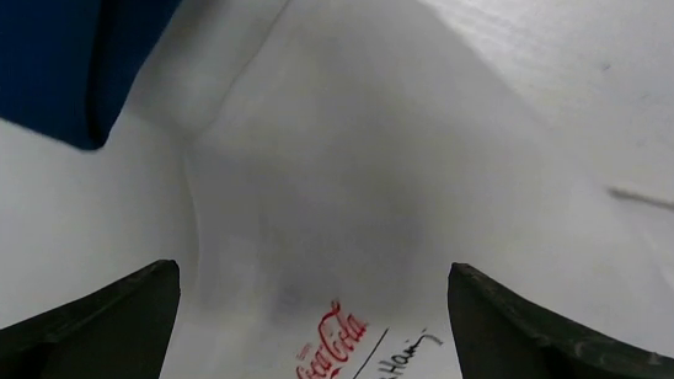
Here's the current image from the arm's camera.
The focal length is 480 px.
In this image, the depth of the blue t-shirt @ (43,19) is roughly 11 cm.
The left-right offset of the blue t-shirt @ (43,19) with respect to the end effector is 6 cm left.
